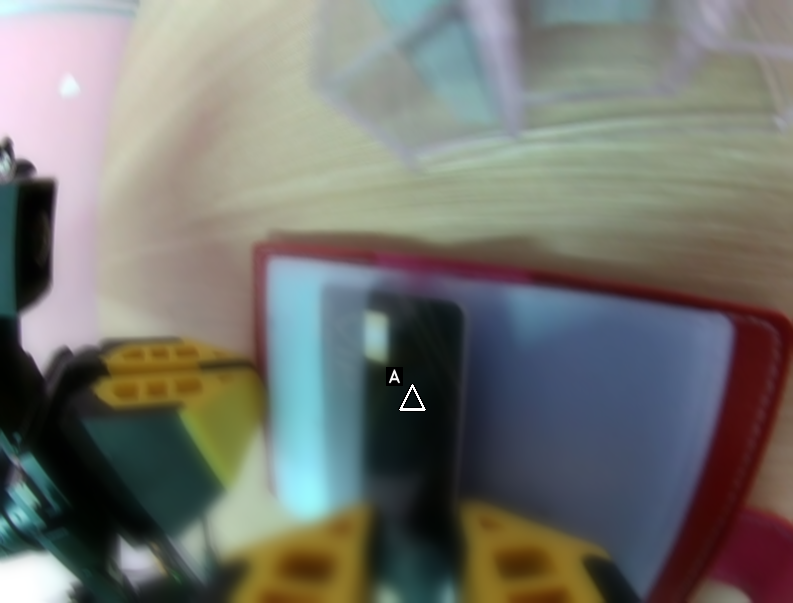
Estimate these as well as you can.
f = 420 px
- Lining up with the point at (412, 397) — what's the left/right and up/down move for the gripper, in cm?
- Roughly 0.2 centimeters to the left and 2.3 centimeters up.
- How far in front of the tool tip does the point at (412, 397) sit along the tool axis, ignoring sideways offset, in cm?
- It's 1.8 centimeters.
